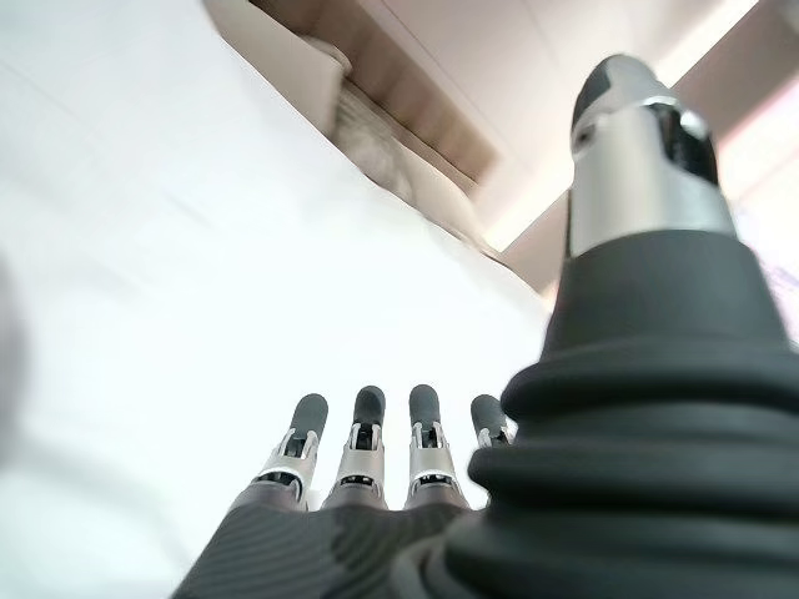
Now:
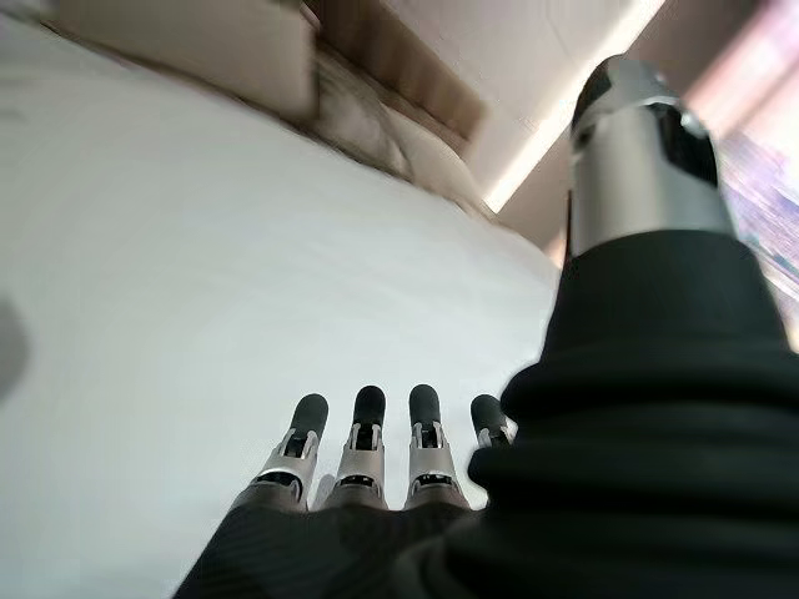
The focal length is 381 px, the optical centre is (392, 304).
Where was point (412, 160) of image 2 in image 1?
[418, 192]
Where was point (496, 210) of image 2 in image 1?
[499, 249]
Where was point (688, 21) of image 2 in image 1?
[693, 96]
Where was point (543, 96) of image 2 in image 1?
[553, 151]
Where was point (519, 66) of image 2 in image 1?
[531, 122]
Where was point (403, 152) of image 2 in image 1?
[410, 184]
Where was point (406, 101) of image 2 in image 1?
[419, 140]
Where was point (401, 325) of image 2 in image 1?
[365, 316]
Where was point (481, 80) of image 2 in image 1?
[494, 130]
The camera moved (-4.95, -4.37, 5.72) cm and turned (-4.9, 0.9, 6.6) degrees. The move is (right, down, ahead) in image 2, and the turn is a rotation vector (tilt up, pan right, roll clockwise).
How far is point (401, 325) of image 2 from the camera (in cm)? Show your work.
In image 1: (365, 316)
Lens distortion: small
With the camera's turn undone = (365, 316) rotated by (4.9, -0.9, -6.6) degrees = (359, 287)
Shift in x = 359 - 401 = -42 px
Pixels from centre = 359 - 392 = -33 px
Depth = (focal length · move right - pixels from centre · move ahead) / shift = (381 · (-4.95) - (-33) · 5.72) / (-42) = (-1885.95 - (-188.76)) / (-42) = -1697.19 / (-42) = 40.4 cm
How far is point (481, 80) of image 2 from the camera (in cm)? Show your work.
In image 1: (494, 130)
Lens distortion: small
With the camera's turn undone = (494, 130) rotated by (4.9, -0.9, -6.6) degrees = (469, 79)
Shift in x = 469 - 481 = -12 px
Pixels from centre = 469 - 392 = 77 px
Depth = (focal length · move right - pixels from centre · move ahead) / shift = (381 · (-4.95) - 77 · 5.72) / (-12) = (-1885.95 - 440.44) / (-12) = -2326.39 / (-12) = 193.9 cm
